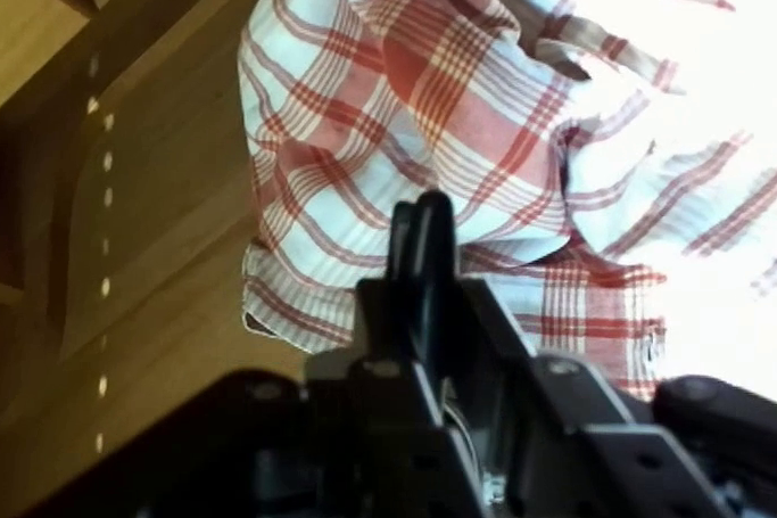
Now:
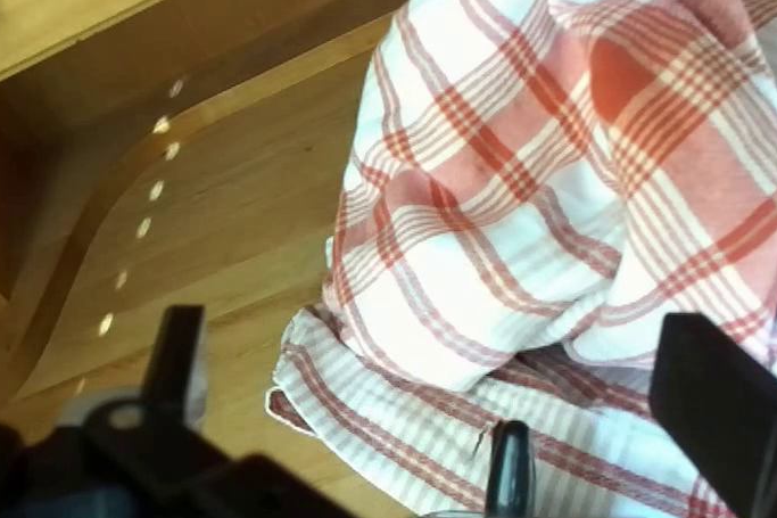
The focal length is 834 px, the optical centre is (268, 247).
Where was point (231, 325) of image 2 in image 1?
[202, 263]
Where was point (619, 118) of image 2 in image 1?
[411, 99]
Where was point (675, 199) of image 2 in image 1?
[459, 147]
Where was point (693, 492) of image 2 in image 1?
[543, 313]
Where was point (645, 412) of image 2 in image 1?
[498, 270]
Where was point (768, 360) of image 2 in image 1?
[564, 219]
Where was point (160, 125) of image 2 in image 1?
[92, 105]
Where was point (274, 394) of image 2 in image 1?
[247, 316]
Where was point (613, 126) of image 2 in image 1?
[409, 105]
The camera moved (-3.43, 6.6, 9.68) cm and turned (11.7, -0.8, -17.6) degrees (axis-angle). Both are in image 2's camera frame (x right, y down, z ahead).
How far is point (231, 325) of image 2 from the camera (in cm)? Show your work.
Match in image 1: (202, 263)
Lens distortion: small
Without the rotation = (202, 263) rotated by (-11.7, 0.8, 17.6) degrees = (184, 414)
Shift in y = 414 - 325 = 89 px
Pixels from centre = 414 - 247 = 167 px
Depth = (focal length · move down - pixels from centre · move ahead) / shift = (834 · 6.6 - 167 · 9.68) / 89 = (5504.4 - 1616.56) / 89 = 3887.84 / 89 = 43.7 cm
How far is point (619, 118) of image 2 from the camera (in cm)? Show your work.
Match in image 1: (411, 99)
Lens distortion: small
Without the rotation = (411, 99) rotated by (-11.7, 0.8, 17.6) degrees = (433, 319)
Shift in y = 319 - 118 = 201 px
Pixels from centre = 319 - 247 = 72 px
Depth = (focal length · move down - pixels from centre · move ahead) / shift = (834 · 6.6 - 72 · 9.68) / 201 = (5504.4 - 696.96) / 201 = 4807.44 / 201 = 23.9 cm
